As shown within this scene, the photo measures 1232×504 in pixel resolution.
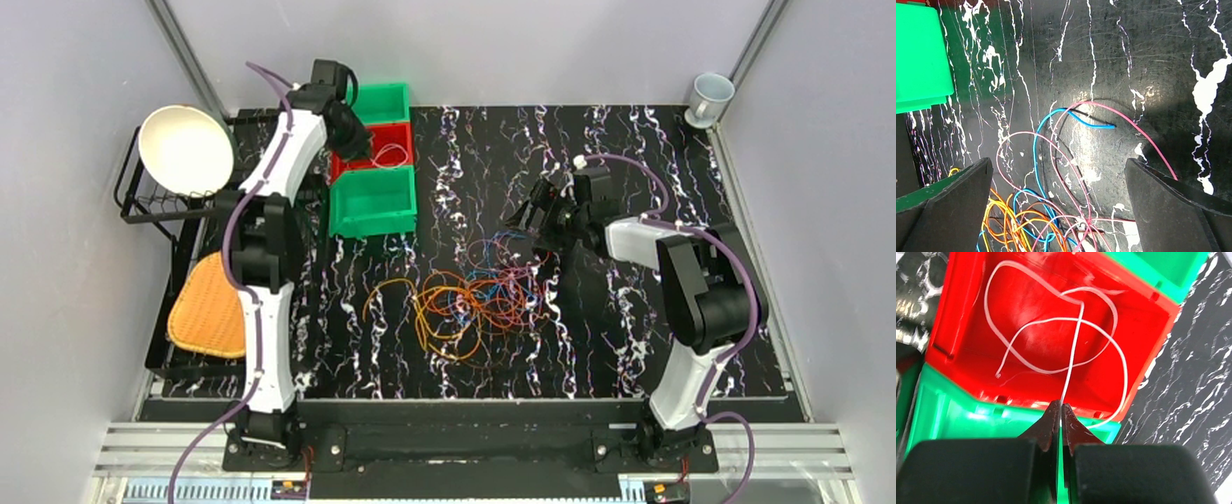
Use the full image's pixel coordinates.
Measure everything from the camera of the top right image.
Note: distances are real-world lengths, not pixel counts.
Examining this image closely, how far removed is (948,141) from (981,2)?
21.2 cm

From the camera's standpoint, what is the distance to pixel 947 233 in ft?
0.288

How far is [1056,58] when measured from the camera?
0.596 feet

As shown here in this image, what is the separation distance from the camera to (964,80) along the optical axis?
0.282m

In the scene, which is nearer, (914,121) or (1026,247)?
(1026,247)

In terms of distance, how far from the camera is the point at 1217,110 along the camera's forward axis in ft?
0.392

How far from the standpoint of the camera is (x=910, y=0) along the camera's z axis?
0.280 m

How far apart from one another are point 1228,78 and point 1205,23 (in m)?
0.028

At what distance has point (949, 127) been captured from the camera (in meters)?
0.343

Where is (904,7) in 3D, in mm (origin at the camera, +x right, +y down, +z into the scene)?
(-171, -127, 257)

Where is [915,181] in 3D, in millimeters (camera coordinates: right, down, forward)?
(-273, 101, 434)

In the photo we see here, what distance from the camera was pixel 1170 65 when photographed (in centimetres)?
13.0

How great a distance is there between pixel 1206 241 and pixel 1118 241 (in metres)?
0.127

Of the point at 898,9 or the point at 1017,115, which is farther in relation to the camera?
the point at 898,9

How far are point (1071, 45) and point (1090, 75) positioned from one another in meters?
0.026

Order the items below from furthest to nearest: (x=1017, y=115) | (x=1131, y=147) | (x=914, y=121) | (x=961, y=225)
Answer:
(x=914, y=121) > (x=1017, y=115) > (x=1131, y=147) > (x=961, y=225)

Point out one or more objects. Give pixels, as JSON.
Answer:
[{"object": "pink strand", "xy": [1151, 143]}, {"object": "blue strand", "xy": [1042, 121]}]

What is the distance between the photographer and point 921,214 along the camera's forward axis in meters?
0.072
